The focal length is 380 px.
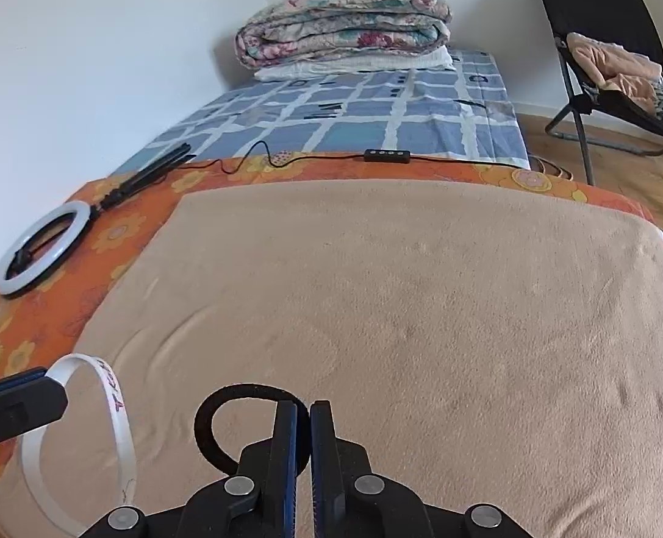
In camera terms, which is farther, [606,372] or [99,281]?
[99,281]

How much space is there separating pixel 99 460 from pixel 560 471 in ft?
1.17

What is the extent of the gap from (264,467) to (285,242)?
336mm

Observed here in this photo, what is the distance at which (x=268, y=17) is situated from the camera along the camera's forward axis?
1043mm

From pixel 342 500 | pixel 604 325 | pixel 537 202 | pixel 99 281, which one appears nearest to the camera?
pixel 342 500

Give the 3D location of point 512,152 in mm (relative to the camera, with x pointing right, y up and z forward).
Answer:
(305, 203, 562)

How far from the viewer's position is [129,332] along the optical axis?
1.131 ft

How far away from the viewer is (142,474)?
8.98 inches

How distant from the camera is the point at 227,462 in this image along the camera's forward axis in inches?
4.42

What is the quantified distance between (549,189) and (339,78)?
0.85m

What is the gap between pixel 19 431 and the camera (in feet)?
0.30

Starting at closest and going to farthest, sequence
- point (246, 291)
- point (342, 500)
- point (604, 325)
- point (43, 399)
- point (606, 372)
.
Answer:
point (342, 500) → point (43, 399) → point (606, 372) → point (604, 325) → point (246, 291)

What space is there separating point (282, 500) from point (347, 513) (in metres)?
0.01

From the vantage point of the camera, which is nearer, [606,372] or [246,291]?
[606,372]

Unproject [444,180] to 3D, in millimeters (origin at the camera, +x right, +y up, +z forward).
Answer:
(139, 111, 440)

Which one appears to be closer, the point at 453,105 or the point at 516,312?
the point at 516,312

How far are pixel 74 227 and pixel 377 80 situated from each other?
2.936ft

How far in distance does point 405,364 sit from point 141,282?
1.034 feet

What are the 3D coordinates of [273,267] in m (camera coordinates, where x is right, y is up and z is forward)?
(-0.059, 0.002, 0.381)

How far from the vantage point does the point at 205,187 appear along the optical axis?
1.897 ft

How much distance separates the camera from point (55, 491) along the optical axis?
0.22 meters

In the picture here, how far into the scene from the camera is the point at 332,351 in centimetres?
29.4

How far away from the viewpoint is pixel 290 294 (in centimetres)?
34.7
